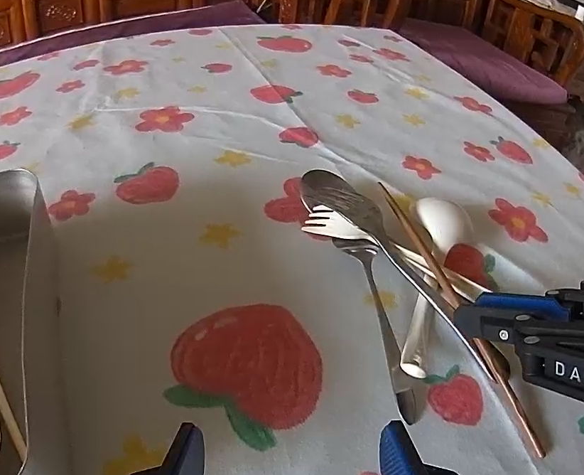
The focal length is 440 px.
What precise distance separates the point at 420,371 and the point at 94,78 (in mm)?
485

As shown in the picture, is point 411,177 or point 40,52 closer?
point 411,177

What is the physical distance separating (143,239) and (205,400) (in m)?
0.12

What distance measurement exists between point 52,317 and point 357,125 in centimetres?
32.7

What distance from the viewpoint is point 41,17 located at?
3.245ft

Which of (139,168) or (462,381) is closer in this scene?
(462,381)

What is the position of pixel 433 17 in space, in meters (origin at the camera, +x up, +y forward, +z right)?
(0.819, 1.388, 0.494)

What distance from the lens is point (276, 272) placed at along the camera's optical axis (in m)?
0.27

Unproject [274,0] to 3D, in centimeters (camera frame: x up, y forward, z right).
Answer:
(65.2, 106.7, -4.6)

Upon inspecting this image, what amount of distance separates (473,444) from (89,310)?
22.6cm

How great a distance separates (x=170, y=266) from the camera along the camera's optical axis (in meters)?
0.26

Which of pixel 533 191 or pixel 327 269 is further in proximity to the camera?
pixel 533 191

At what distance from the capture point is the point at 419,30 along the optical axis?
1.15 metres

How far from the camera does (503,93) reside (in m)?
0.97

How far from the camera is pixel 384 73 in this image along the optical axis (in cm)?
55.5

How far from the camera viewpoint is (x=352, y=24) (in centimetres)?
80.4

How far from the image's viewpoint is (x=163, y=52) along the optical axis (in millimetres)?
546

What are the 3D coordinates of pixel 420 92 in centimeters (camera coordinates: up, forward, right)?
(19.1, 52.4, 16.1)

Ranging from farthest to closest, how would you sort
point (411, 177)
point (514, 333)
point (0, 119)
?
1. point (0, 119)
2. point (411, 177)
3. point (514, 333)

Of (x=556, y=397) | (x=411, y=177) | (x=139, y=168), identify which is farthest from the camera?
(x=411, y=177)

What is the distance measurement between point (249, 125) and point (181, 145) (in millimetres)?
69

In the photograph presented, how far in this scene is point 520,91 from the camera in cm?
98.3

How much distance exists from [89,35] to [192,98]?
76.9 cm
